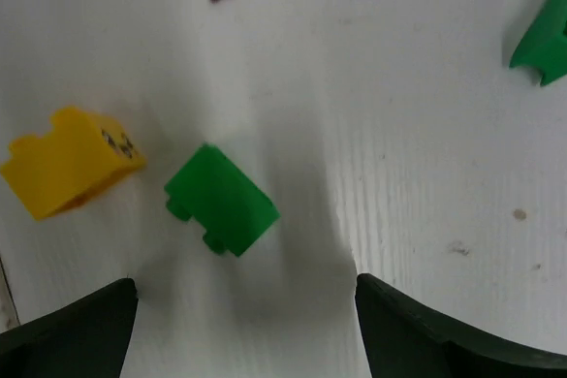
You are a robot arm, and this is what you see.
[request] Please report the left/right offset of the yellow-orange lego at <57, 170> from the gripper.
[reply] 2.1 inches to the left
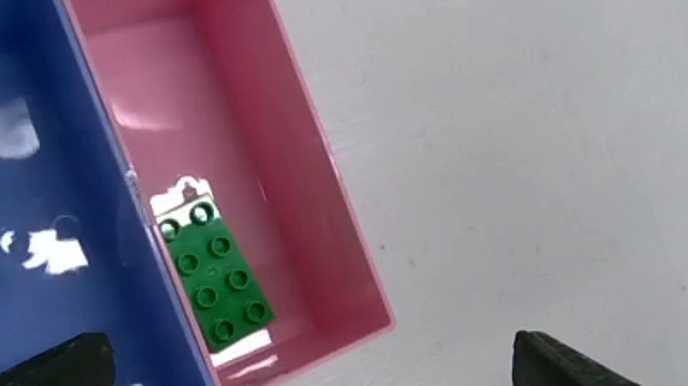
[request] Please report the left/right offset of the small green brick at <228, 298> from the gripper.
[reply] 1.6 inches to the left
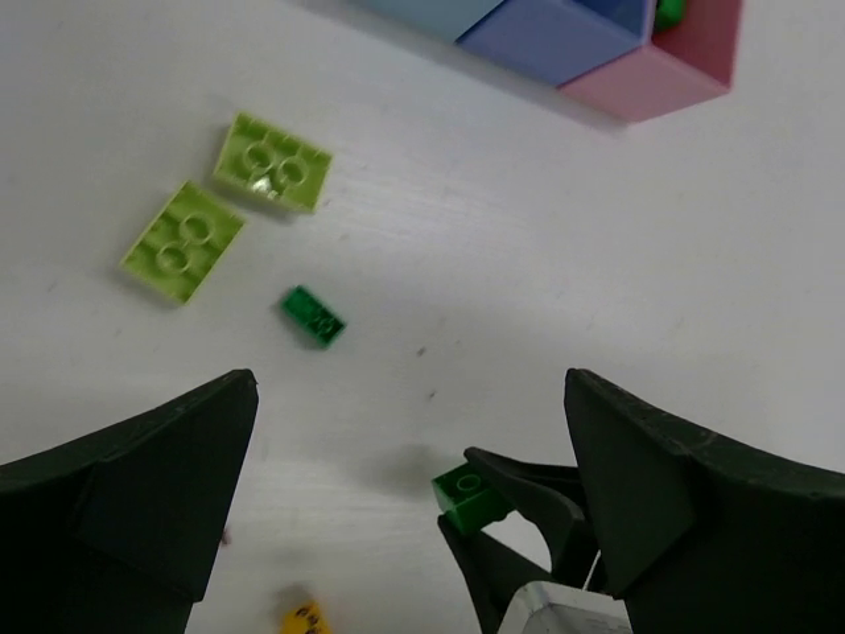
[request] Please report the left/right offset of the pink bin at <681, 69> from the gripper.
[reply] 5.8 inches to the right
